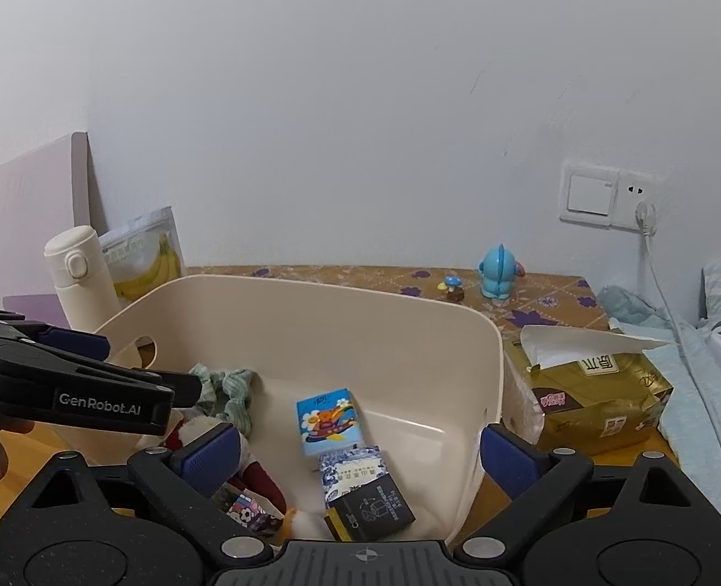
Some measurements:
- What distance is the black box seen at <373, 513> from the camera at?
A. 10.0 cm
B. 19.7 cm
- B
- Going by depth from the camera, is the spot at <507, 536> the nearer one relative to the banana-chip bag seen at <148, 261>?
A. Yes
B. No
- A
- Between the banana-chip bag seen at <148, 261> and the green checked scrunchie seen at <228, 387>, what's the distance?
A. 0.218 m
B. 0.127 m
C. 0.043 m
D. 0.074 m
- A
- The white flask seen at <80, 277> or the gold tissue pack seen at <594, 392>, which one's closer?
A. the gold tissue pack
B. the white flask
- A
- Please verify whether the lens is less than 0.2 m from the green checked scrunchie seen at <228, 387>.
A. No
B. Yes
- A
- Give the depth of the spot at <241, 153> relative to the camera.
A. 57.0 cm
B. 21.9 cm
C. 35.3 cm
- A
